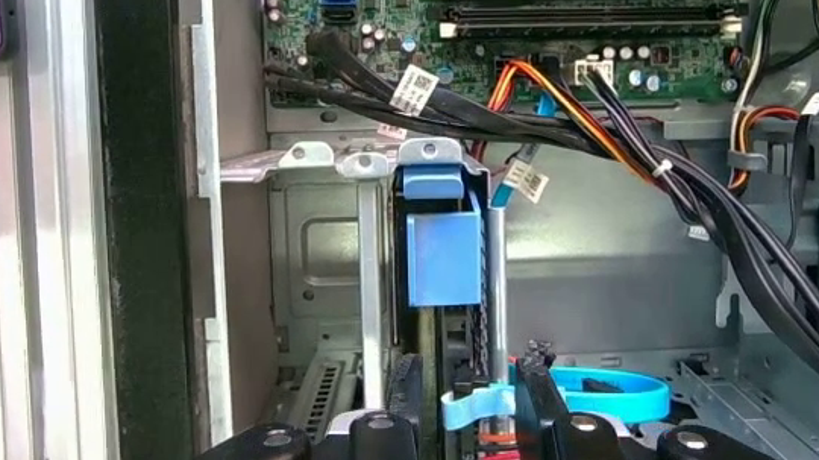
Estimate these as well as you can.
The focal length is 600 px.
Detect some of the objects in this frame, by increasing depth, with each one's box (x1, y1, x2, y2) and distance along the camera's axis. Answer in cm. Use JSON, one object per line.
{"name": "blue plastic latch", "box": [402, 164, 464, 200], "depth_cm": 16.4}
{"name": "blue plastic latch", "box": [406, 193, 484, 307], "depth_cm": 16.6}
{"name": "blue plastic latch", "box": [441, 367, 670, 431], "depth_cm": 17.4}
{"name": "yellow cable", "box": [511, 61, 649, 181], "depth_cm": 25.7}
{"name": "yellow cable", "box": [487, 64, 516, 112], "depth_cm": 27.1}
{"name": "black RAM slot", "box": [440, 5, 722, 39], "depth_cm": 29.1}
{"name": "yellow cable", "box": [728, 105, 801, 190], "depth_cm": 29.4}

